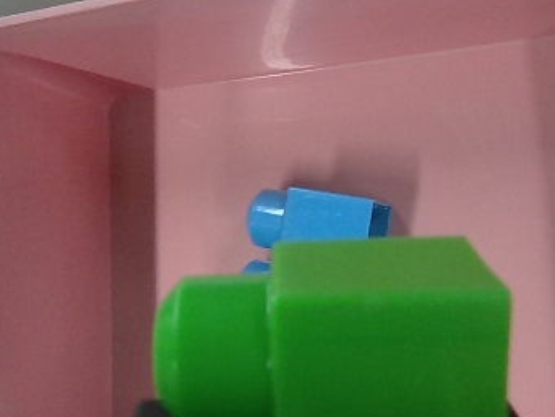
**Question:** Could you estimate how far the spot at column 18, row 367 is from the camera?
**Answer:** 32.9 centimeters

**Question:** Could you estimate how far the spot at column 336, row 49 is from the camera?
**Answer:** 32.8 centimeters

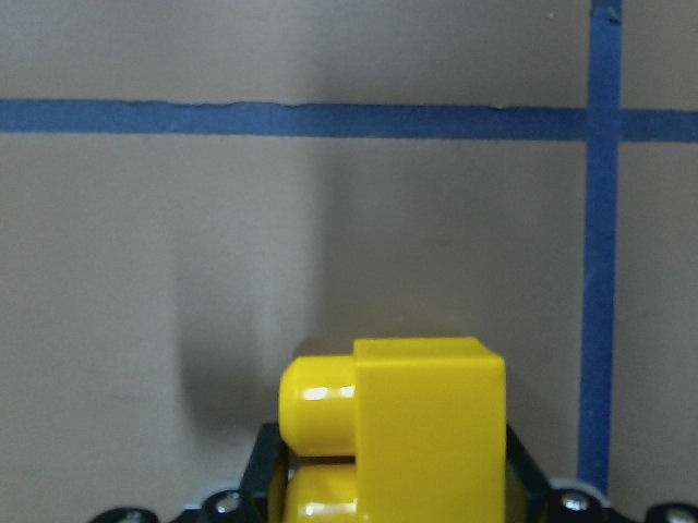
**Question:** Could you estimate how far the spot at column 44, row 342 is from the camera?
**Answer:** 15.3 centimeters

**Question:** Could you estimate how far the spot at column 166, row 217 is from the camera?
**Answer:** 15.3 centimeters

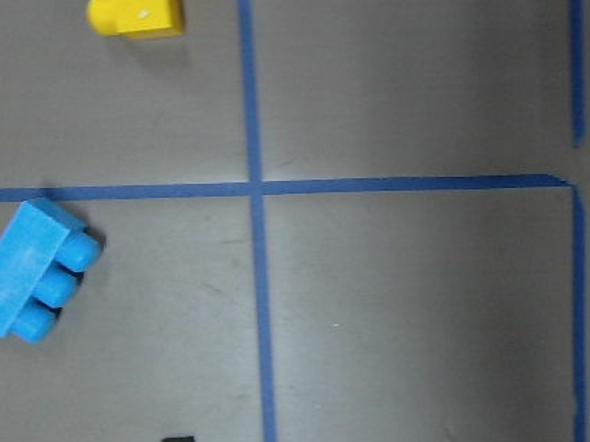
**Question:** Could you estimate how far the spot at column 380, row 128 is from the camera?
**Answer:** 47.2 centimeters

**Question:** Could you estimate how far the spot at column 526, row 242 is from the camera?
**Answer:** 47.4 centimeters

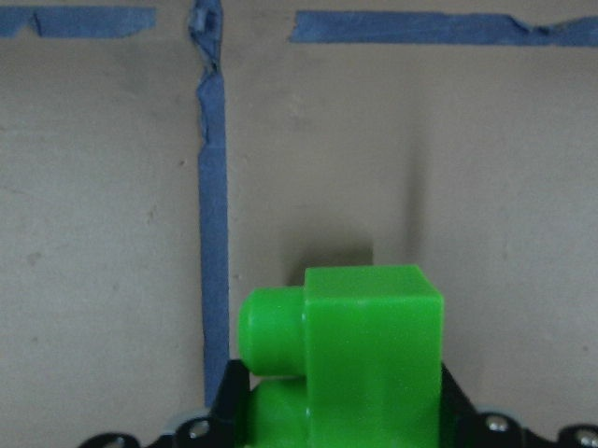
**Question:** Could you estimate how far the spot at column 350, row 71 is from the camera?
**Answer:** 15.0 centimeters

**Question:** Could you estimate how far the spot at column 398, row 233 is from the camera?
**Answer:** 16.1 centimeters

